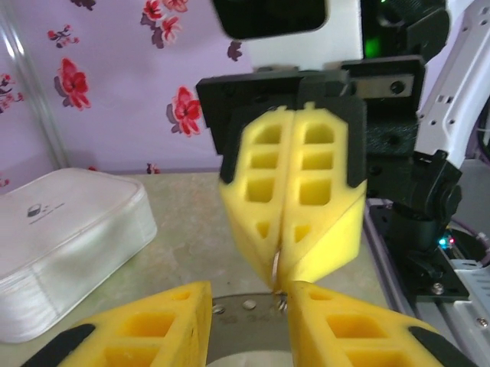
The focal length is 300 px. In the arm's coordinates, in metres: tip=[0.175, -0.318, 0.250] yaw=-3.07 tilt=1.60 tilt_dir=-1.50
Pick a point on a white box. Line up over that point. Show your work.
White box: at (75, 223)
Going straight down, the gripper lands at: (248, 277)
Error right in the picture ~ -0.249 m
Error up in the picture ~ 0.256 m
Picture right, in the arm's axes = (cos(yaw), sin(yaw)) = (cos(-3.07), sin(-3.07)) = (-0.997, -0.072)
Picture up, in the arm's axes = (-sin(yaw), cos(yaw)) = (0.072, -0.997)
Move = error right * picture right + error up * picture up = -0.249 * (-0.997, -0.072) + 0.256 * (0.072, -0.997) = (0.267, -0.237) m
New position = tip + move = (0.175, -0.318) + (0.267, -0.237) = (0.442, -0.555) m
Length of the move = sqrt(0.267**2 + (-0.237)**2) = 0.357 m
Lined up already (within 0.02 m)? 0.357 >= 0.02, so no
